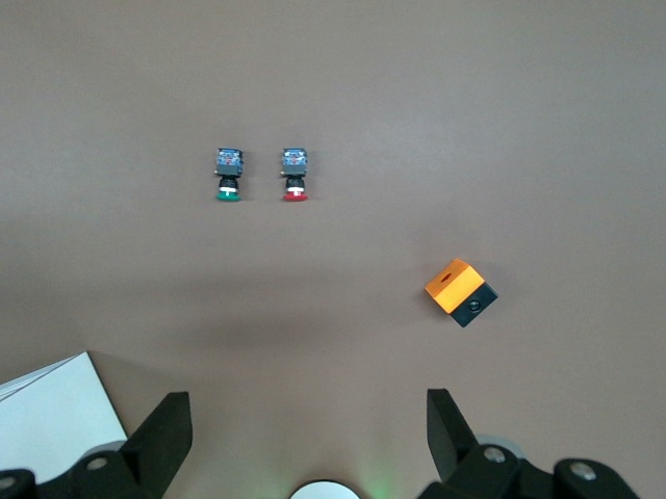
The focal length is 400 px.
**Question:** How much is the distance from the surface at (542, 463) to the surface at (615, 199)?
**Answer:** 47.4 cm

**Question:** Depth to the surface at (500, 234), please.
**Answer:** 65.5 cm

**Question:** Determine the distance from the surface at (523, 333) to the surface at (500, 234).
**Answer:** 17.5 cm

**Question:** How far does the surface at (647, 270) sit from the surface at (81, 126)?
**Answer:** 95.3 cm

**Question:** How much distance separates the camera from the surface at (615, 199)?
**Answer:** 64.2 cm

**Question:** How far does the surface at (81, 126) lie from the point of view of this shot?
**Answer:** 64.3 cm

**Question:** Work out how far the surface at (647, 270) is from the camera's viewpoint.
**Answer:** 65.7 cm

